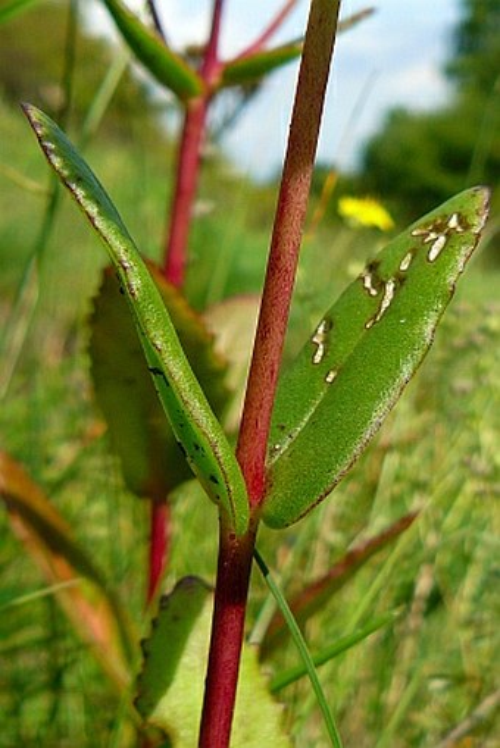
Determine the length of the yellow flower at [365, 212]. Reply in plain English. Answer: Approximately 2.8 cm.
